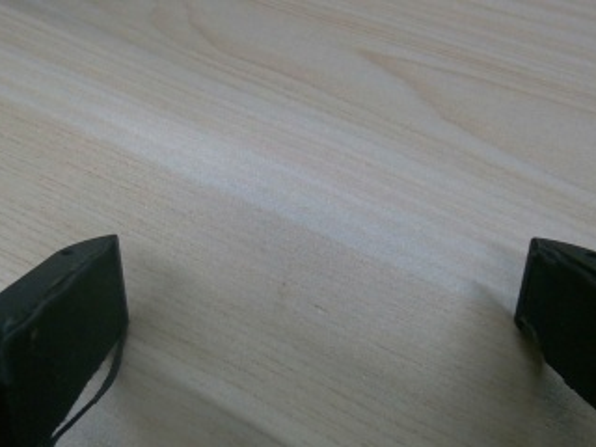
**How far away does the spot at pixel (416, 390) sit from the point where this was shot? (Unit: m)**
0.091 meters

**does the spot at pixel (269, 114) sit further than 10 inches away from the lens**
nope

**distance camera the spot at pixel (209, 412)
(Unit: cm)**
8.7 centimeters

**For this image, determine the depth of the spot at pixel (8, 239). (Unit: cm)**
10.4 centimeters

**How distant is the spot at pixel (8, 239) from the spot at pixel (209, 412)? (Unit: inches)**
2.8 inches

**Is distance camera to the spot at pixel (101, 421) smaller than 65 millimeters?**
nope

